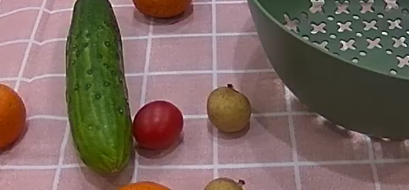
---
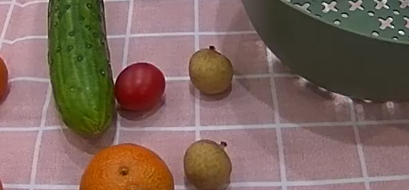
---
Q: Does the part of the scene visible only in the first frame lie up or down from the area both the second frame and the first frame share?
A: up
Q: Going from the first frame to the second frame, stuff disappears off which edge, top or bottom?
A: top
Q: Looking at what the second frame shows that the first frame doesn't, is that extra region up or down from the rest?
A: down
